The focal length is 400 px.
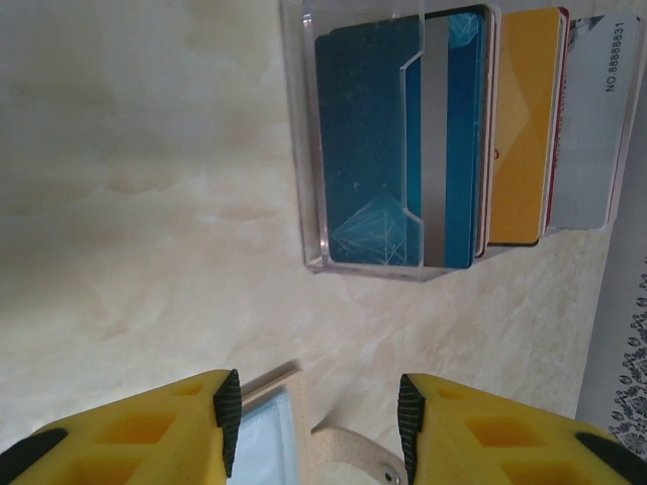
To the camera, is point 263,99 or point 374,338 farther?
point 374,338

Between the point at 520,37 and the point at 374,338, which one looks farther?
the point at 374,338

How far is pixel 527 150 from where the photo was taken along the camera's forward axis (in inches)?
5.93

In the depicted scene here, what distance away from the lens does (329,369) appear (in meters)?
0.19

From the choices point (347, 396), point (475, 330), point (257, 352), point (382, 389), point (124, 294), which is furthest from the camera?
point (475, 330)

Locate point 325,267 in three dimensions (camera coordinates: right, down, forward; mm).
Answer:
(4, 10, 178)

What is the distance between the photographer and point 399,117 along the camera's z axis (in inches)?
5.56

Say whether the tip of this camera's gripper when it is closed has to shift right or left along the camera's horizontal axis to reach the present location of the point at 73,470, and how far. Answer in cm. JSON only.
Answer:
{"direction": "left", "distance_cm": 3.6}

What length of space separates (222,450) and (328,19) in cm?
14.9

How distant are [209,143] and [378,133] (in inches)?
2.37

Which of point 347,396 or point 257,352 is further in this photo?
point 347,396

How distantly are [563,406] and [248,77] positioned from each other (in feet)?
1.96

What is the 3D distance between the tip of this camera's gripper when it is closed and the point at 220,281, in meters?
0.07

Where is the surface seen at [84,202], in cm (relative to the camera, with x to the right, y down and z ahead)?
(-6.5, -1.2, 11.1)

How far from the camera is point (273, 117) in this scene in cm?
14.7

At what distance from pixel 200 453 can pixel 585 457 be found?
2.32 inches

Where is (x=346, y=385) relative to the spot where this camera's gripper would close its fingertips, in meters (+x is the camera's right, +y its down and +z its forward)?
(0.014, 0.038, 0.111)

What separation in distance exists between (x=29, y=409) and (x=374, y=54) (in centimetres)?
15.4

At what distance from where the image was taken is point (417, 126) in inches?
5.48

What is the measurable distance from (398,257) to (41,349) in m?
0.12

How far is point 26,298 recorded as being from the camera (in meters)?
0.11

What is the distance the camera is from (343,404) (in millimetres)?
206

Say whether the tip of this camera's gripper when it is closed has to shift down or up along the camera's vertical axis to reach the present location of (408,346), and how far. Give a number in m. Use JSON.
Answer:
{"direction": "down", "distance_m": 0.026}

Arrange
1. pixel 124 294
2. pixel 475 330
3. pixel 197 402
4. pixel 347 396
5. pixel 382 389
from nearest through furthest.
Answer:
pixel 197 402
pixel 124 294
pixel 347 396
pixel 382 389
pixel 475 330

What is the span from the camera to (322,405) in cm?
19.6

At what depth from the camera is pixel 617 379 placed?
1.879 feet

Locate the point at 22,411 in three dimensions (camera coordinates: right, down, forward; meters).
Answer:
(-0.082, 0.046, 0.110)
